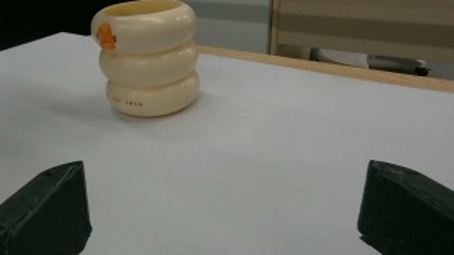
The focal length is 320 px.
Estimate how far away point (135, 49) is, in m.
0.28
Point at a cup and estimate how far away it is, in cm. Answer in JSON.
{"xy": [147, 57], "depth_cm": 29.3}
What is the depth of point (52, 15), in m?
1.11
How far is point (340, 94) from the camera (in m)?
0.35
